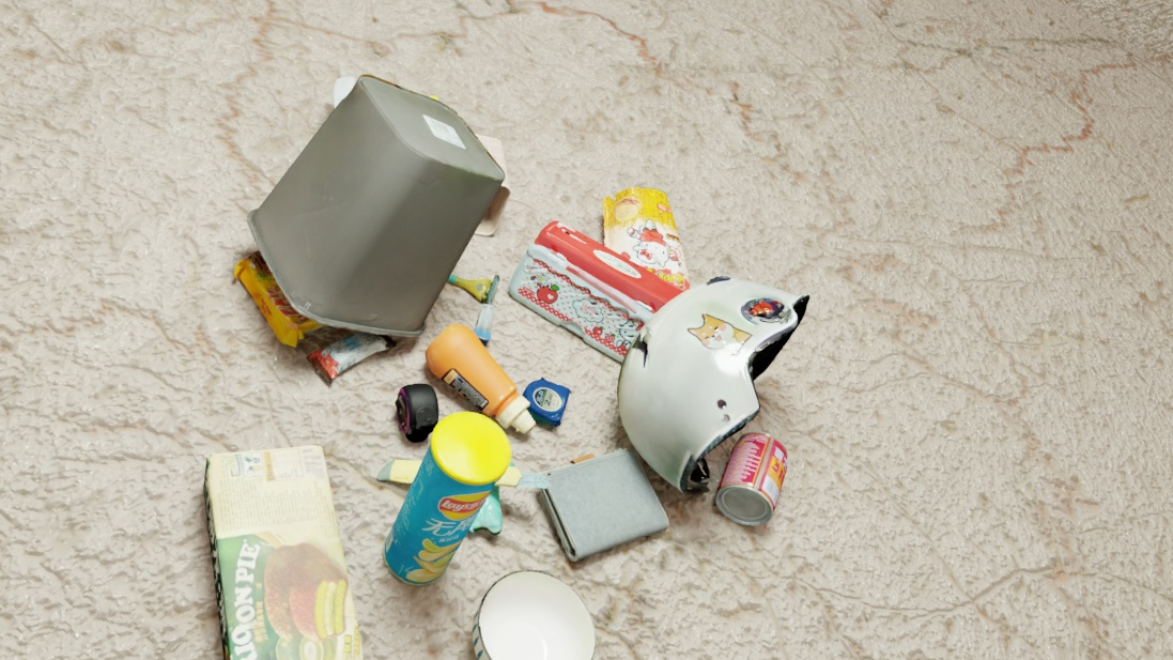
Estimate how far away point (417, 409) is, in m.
1.046
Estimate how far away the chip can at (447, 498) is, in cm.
91.4
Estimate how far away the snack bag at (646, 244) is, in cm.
133.0
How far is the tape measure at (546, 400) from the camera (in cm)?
114.4
